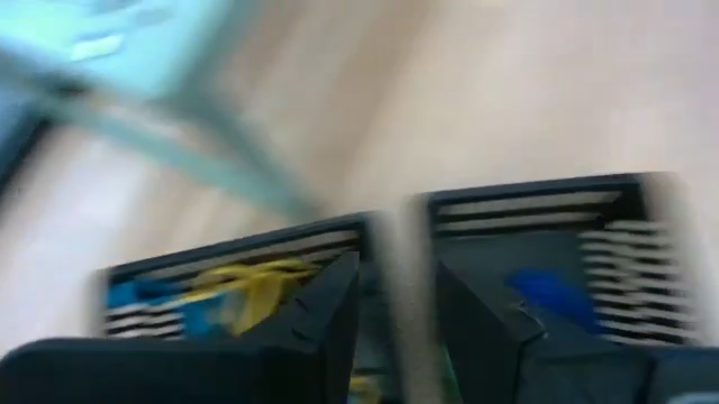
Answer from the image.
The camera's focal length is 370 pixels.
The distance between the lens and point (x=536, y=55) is 0.244 meters.
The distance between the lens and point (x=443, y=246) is 0.213 meters.
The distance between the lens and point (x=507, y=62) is 0.246 meters.
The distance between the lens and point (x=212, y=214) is 0.251 meters.
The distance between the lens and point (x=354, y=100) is 0.256 meters.
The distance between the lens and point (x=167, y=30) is 0.098 meters.
